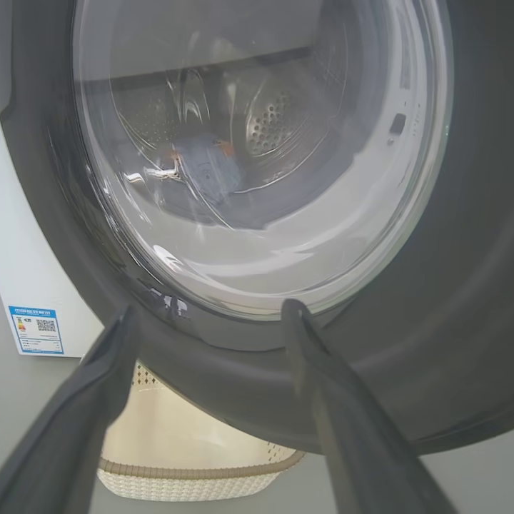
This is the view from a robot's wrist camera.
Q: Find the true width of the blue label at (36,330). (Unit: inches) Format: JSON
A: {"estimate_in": 2.7}
